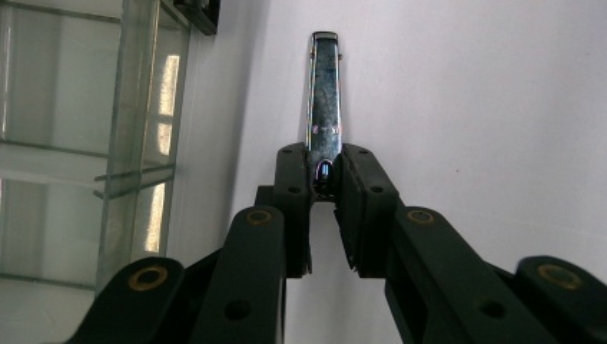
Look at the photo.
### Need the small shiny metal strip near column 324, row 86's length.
5.2 cm.

